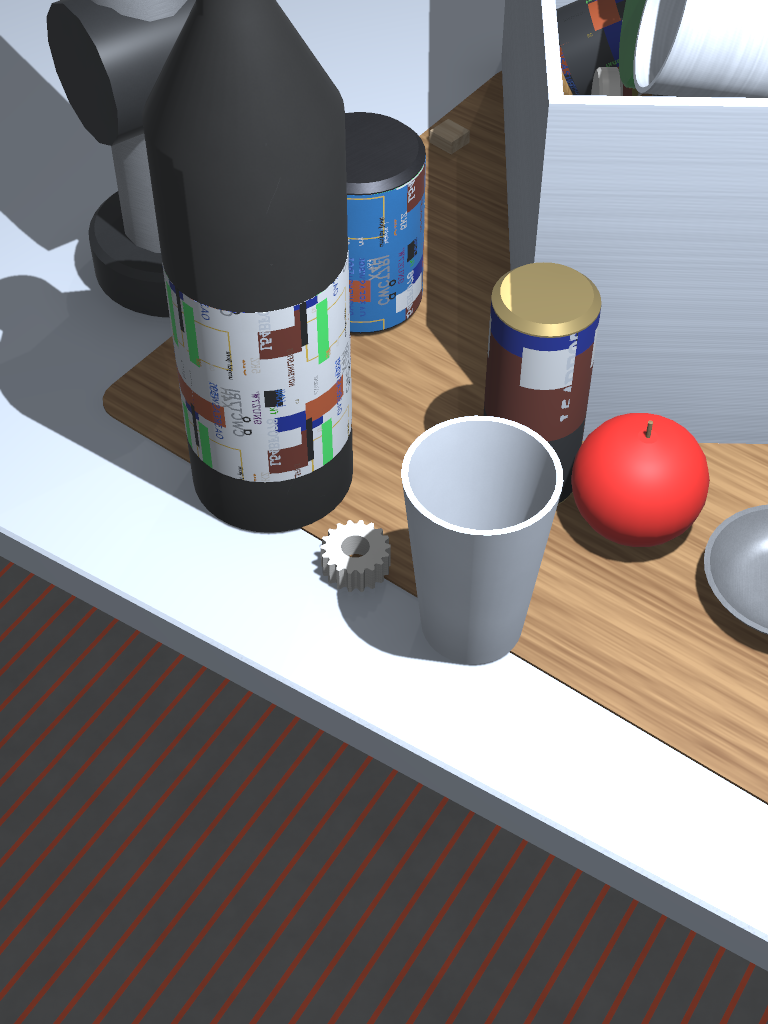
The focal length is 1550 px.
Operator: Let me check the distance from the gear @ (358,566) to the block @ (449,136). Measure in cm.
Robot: Just about 37.4 centimetres.
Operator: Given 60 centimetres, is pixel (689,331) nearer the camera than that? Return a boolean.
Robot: false
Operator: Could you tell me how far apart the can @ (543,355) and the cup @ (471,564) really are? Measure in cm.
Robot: Roughly 11.5 centimetres in a straight line.
